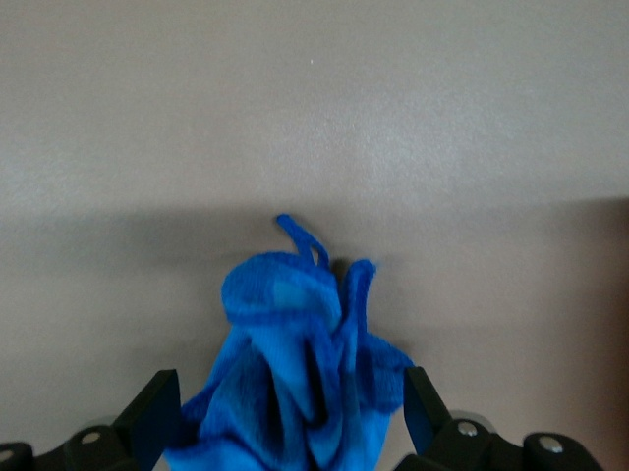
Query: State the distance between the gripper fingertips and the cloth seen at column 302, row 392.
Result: About 24 mm.
